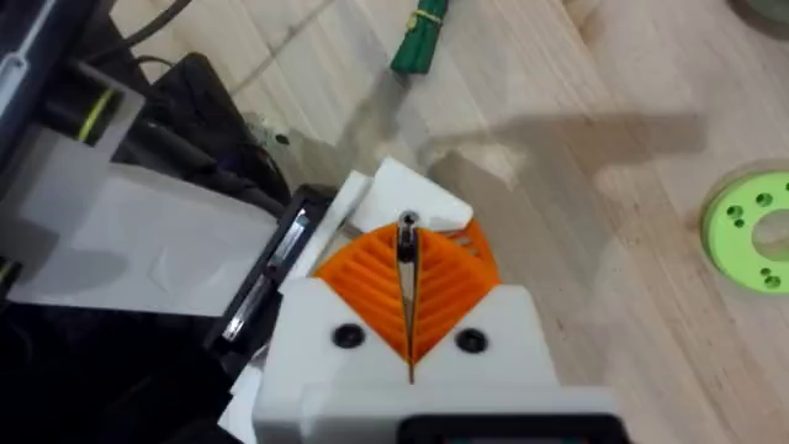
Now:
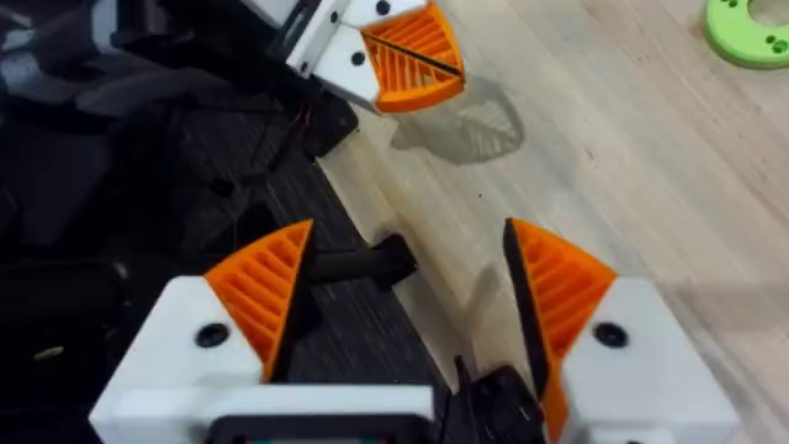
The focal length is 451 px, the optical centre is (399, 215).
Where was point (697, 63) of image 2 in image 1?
[685, 260]
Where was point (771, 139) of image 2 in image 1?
[735, 353]
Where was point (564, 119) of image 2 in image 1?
[538, 283]
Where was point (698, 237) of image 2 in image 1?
[648, 424]
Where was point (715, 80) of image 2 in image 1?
[699, 283]
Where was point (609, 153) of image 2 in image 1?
[579, 329]
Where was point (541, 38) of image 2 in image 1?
[527, 189]
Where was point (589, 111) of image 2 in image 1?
[567, 283]
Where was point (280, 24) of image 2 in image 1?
[219, 313]
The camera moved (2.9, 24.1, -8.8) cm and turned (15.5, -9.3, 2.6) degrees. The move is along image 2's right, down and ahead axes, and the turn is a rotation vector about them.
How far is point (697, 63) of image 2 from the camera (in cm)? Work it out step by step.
Match in image 1: (685, 260)
Lens distortion: small
With the camera's turn undone = (685, 260) rotated by (-15.5, 9.3, -2.6) degrees = (832, 388)
Shift in y = 388 - 63 = 325 px
Pixels from centre = 388 - 215 = 173 px
Depth = (focal length × move down - pixels from centre × move ahead) / shift = (451 × 24.1 - 173 × (-8.8)) / 325 = (10869.1 - (-1522.4)) / 325 = 12391.5 / 325 = 38.1 cm
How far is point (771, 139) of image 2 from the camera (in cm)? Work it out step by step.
Match in image 1: (735, 353)
Lens distortion: small
With the camera's turn undone = (735, 353) rotated by (-15.5, 9.3, -2.6) degrees = (942, 519)
Shift in y = 519 - 139 = 380 px
Pixels from centre = 519 - 215 = 304 px
Depth = (focal length × move down - pixels from centre × move ahead) / shift = (451 × 24.1 - 304 × (-8.8)) / 380 = (10869.1 - (-2675.2)) / 380 = 13544.3 / 380 = 35.6 cm
